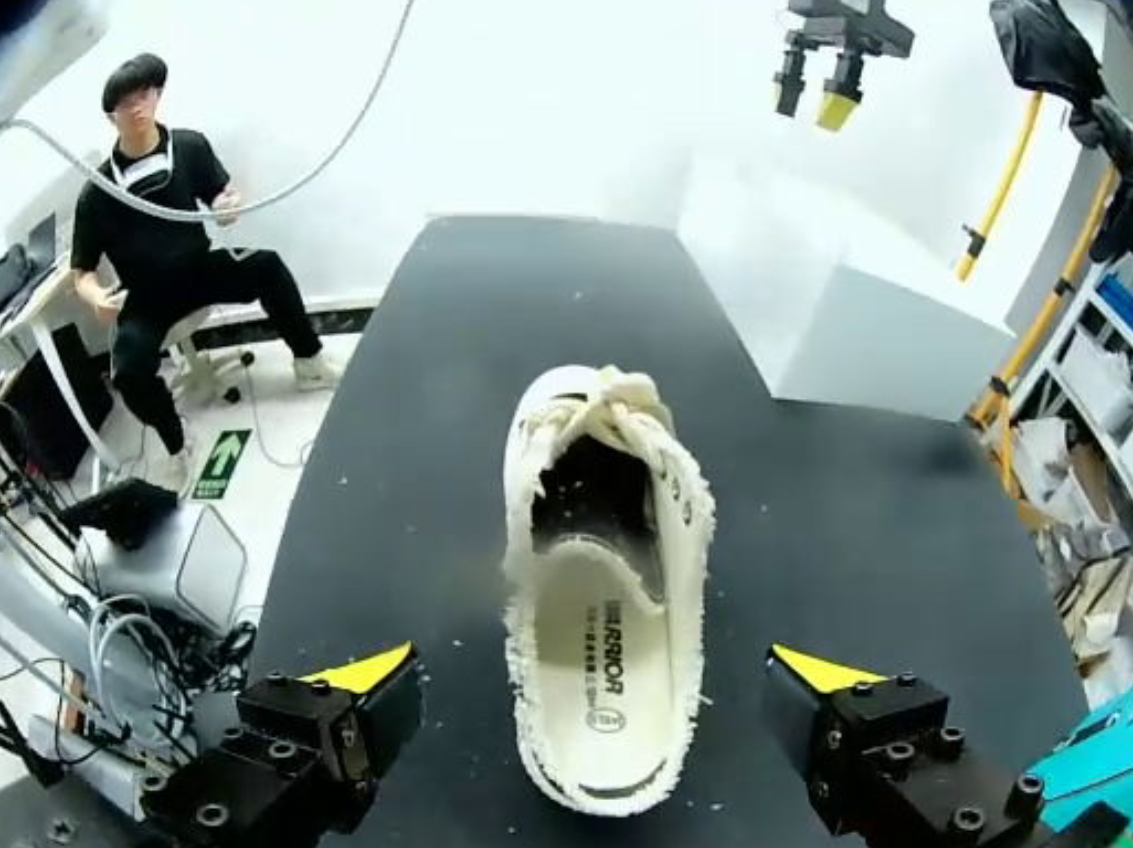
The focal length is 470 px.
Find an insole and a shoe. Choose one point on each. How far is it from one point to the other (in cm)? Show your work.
Insole: at (606, 676), depth ≈ 19.7 cm
Shoe: at (610, 515), depth ≈ 21.6 cm
Gap across the image ≈ 7.1 cm
Depth gap = 21.6 − 19.7 = 1.9 cm
Straight-line distance = √(gap across the image² + depth gap²) = √(7.1² + 1.9²) = 7.3 cm
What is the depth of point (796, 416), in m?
0.384
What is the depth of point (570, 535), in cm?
19.2
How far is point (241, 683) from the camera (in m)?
0.687
